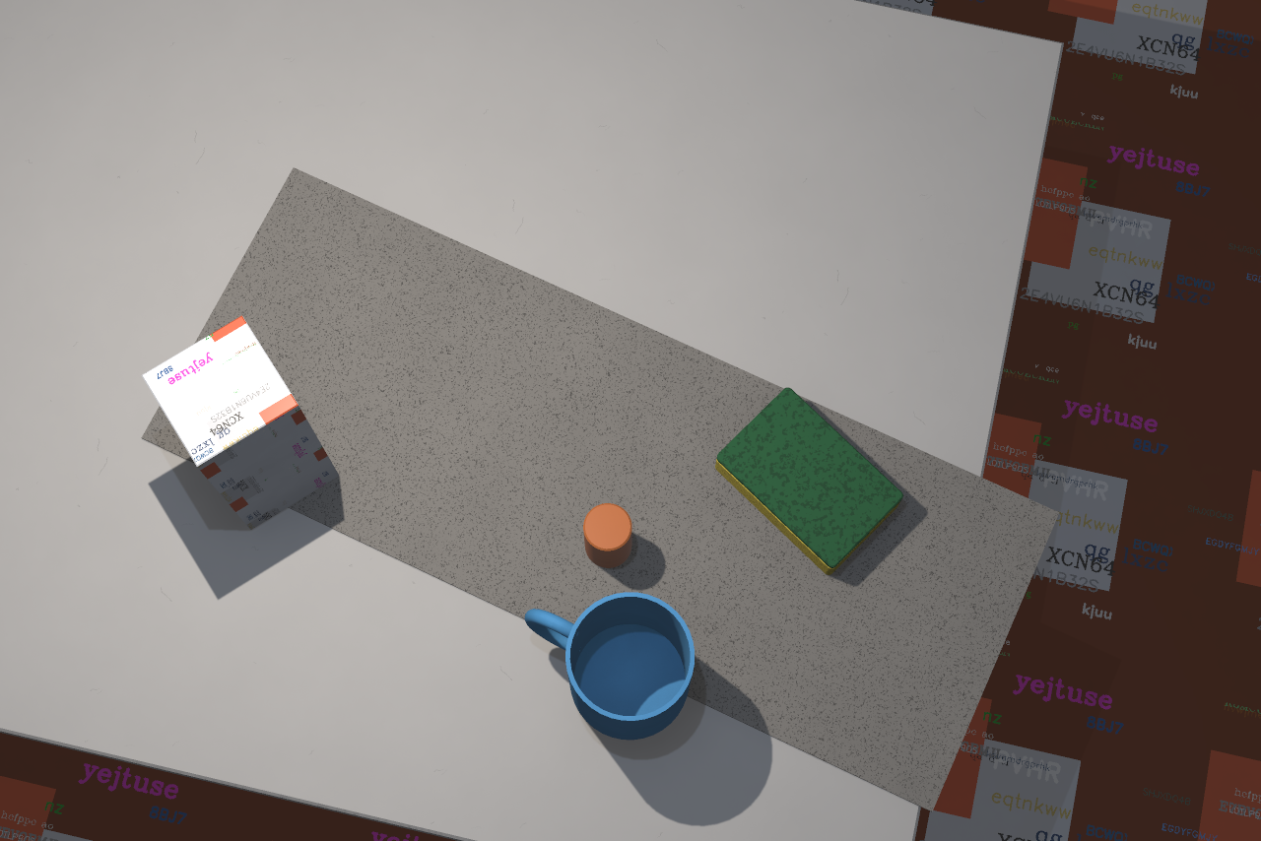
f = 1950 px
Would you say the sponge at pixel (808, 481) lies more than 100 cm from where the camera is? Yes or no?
yes

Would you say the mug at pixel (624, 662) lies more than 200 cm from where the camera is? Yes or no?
no

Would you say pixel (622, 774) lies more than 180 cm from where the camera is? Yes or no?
no

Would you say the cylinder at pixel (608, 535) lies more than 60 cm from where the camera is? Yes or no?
yes

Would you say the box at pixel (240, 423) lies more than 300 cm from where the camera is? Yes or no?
no

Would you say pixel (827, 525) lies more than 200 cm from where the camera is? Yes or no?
no

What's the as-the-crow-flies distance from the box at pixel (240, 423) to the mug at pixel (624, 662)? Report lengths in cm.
32 cm

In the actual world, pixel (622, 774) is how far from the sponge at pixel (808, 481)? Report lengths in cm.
24 cm

